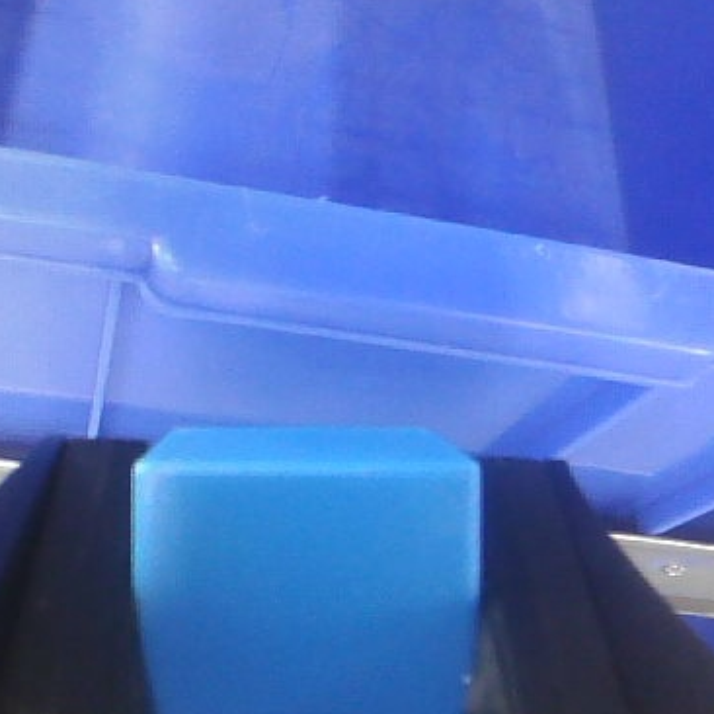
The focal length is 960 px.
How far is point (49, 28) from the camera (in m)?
0.42
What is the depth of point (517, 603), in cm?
8.9
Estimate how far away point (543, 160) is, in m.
0.45
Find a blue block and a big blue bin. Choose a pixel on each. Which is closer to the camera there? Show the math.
Blue block: at (307, 558), depth ≈ 9.4 cm
Big blue bin: at (515, 168), depth ≈ 44.4 cm
Comparison: 9.4 < 44.4
Closer: blue block
